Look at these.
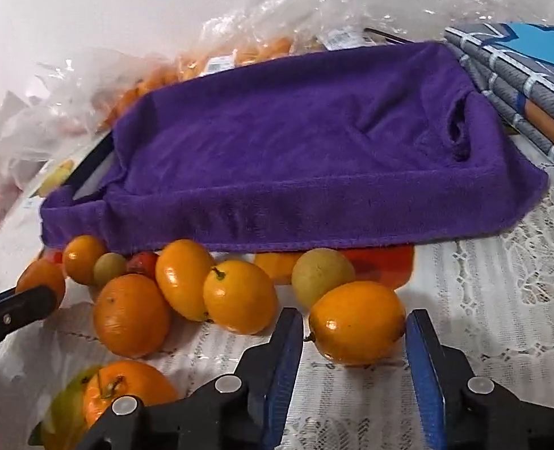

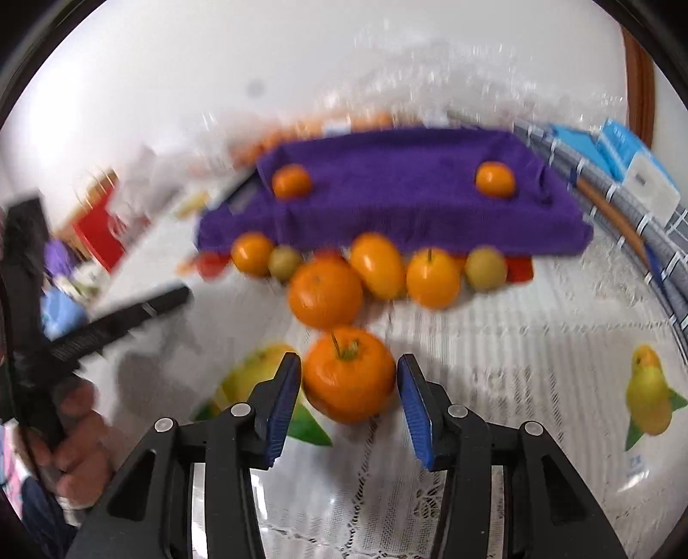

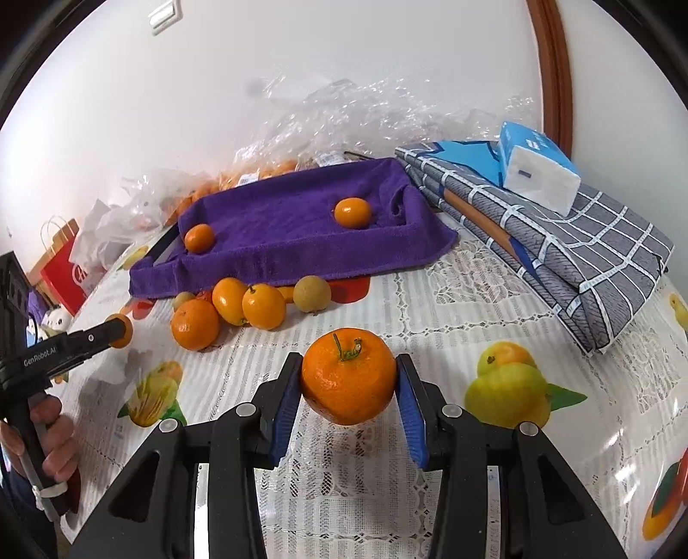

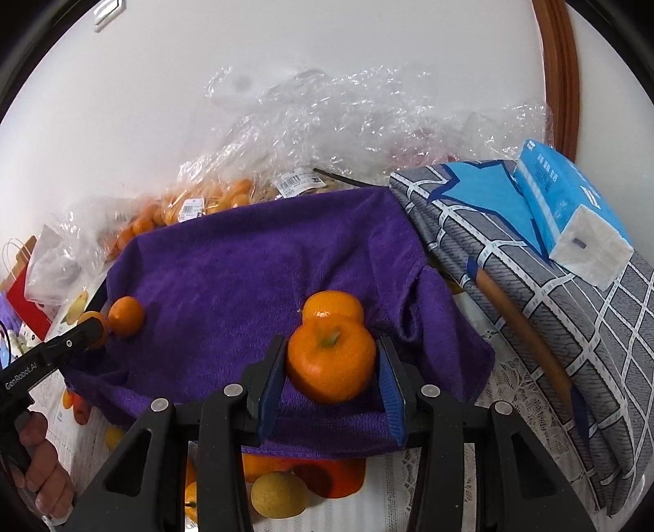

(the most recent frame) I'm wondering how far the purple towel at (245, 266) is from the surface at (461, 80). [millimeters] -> 421 millimeters
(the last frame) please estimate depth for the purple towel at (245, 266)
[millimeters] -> 225 millimeters
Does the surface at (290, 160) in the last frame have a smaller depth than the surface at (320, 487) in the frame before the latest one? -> no
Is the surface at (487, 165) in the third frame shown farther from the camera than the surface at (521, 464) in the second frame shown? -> yes
